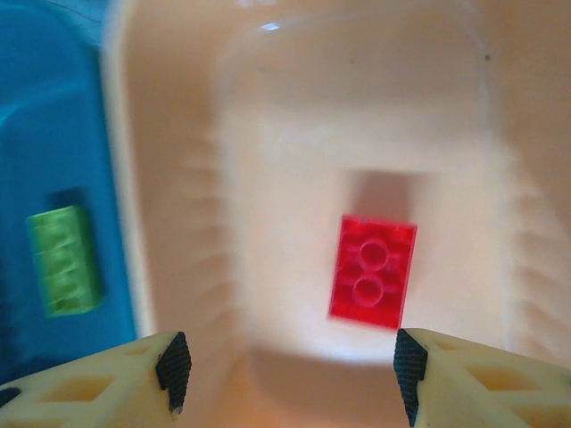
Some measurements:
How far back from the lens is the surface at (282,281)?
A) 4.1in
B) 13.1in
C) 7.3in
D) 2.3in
C) 7.3in
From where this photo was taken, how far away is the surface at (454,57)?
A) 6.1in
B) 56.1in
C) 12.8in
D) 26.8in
A) 6.1in
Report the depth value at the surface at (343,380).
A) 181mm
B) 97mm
A) 181mm
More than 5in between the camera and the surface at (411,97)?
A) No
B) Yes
B) Yes
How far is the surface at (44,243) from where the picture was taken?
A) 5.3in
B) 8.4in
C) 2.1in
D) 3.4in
B) 8.4in
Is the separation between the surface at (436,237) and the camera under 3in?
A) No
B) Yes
A) No
